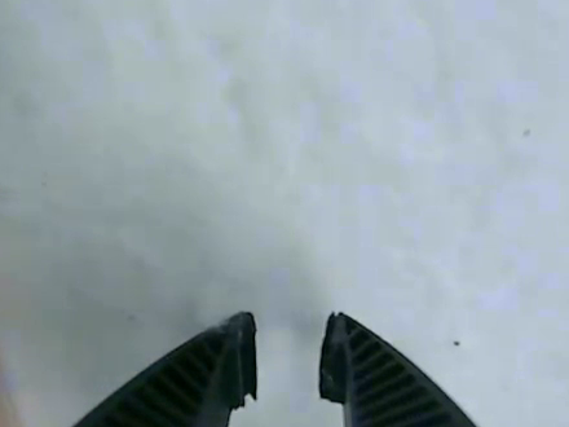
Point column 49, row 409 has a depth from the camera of 5 inches.
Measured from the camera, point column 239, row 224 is 5 inches away.
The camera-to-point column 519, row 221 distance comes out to 5 inches.
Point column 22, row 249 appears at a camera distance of 5 inches.
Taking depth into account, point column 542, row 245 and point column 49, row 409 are 5 inches apart.
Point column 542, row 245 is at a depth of 5 inches.
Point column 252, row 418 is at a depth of 5 inches.
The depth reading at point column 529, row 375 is 5 inches.
